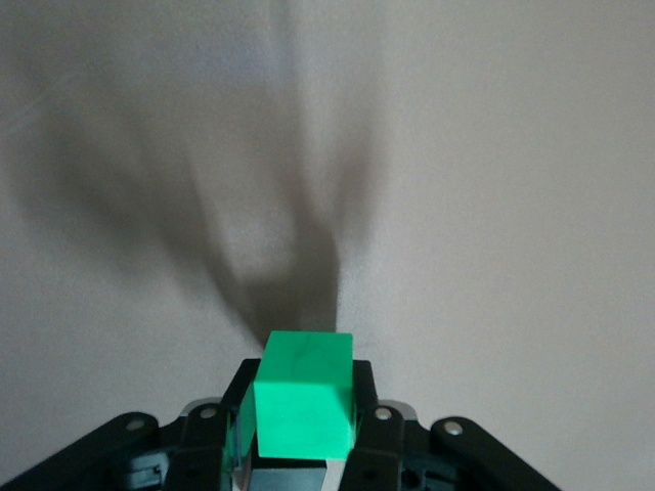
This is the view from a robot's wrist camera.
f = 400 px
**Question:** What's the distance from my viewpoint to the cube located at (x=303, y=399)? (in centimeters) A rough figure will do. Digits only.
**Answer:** 13

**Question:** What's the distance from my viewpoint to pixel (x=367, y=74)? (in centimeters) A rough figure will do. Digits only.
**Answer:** 15

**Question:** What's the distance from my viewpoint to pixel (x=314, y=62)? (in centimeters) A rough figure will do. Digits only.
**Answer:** 14

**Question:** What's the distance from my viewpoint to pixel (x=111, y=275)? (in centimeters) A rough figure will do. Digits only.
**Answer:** 17

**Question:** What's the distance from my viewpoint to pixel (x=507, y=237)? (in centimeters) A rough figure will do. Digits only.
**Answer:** 18

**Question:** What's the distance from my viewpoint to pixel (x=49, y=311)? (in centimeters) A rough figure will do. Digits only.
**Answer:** 17

